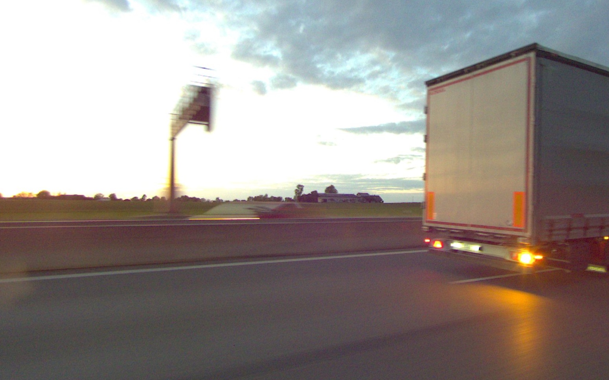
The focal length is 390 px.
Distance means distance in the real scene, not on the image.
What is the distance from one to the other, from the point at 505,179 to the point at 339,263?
432 centimetres

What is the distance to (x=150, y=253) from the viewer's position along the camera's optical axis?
867 centimetres

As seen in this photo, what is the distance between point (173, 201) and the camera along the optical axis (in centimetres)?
2930

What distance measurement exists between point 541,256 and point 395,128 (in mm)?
3287

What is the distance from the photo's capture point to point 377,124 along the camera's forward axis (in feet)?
24.0

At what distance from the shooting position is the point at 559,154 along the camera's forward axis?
6.31 m

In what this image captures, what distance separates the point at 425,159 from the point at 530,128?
1753 mm

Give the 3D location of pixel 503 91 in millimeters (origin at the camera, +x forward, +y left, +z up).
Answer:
(5412, -2875, 1369)

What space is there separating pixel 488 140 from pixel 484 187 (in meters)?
0.66

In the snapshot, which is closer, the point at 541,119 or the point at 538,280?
the point at 541,119

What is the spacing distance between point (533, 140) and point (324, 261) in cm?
515

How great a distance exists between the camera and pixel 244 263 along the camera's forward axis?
8.69 m

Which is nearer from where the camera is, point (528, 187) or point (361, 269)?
point (528, 187)

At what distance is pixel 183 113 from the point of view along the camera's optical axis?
23.4 m

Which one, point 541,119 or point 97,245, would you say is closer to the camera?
point 541,119

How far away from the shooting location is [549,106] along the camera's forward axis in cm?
617

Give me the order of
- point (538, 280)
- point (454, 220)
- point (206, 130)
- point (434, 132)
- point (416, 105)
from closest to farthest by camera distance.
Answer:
point (454, 220) < point (434, 132) < point (416, 105) < point (538, 280) < point (206, 130)

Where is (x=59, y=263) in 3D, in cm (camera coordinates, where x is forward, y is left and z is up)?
(792, 475, -139)

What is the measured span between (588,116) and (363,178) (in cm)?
420

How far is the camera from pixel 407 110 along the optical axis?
648 cm

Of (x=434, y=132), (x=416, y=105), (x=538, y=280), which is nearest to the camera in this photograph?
(x=434, y=132)

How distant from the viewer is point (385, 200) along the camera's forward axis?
23.6ft

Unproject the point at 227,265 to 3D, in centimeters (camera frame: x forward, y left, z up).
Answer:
(853, 166, -157)
